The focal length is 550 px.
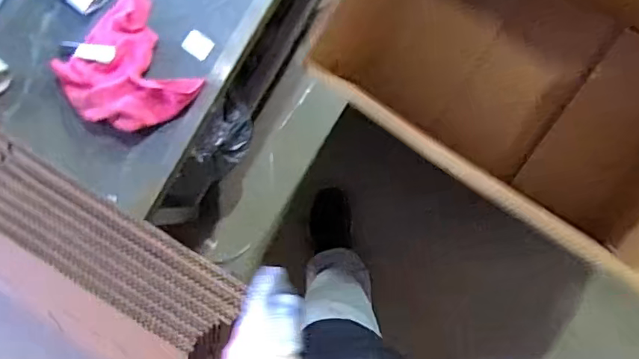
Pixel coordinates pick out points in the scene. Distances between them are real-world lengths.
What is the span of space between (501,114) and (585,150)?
0.178 metres

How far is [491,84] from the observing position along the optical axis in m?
1.135

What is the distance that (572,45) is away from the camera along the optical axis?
107.6cm

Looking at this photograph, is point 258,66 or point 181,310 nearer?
point 181,310

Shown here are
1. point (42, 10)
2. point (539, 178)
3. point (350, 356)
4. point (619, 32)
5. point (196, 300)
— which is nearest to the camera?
point (196, 300)

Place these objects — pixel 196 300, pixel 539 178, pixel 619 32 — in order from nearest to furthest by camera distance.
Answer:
1. pixel 196 300
2. pixel 619 32
3. pixel 539 178

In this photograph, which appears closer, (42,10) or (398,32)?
(42,10)

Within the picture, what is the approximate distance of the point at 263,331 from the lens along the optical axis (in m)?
0.453

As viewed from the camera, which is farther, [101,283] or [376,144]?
[376,144]

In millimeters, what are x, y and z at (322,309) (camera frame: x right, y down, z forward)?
(4, 214, 895)

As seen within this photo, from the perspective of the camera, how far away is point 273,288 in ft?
1.558

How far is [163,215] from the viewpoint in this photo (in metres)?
1.010

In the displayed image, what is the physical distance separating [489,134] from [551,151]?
0.128m

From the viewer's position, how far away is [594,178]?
1.150 metres

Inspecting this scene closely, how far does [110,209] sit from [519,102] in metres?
0.845

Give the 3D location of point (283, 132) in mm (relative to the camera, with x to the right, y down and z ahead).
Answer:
(-82, -104, 1222)

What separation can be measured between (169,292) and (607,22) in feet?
2.973

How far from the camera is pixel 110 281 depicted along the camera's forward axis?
645mm

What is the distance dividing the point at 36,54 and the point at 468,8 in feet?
2.575

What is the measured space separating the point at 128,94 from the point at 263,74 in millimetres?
366

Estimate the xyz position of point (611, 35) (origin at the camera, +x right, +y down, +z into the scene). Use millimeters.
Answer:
(529, -261, 1044)

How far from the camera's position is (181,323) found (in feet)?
2.077

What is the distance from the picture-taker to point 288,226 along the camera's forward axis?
1214 mm
